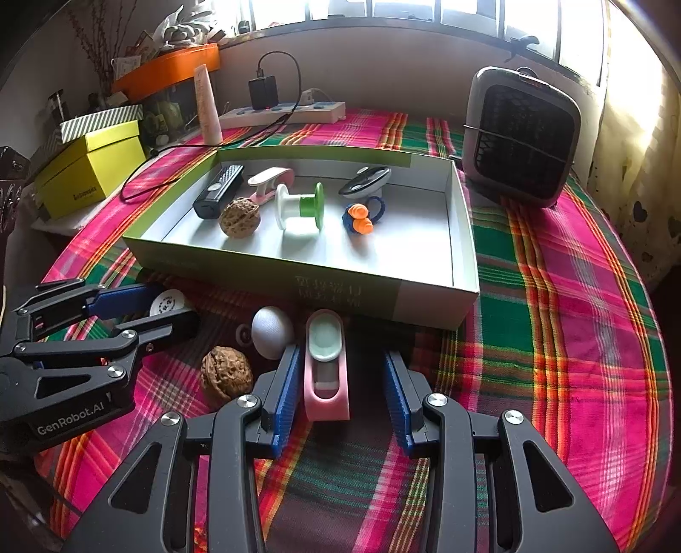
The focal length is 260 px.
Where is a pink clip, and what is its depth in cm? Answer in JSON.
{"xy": [324, 386], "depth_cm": 10.0}
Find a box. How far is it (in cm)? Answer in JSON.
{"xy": [381, 279], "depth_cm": 11.4}
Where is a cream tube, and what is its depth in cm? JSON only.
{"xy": [211, 131], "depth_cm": 33.3}
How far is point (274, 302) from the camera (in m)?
0.150
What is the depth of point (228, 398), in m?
0.098
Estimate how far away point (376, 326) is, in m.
0.138
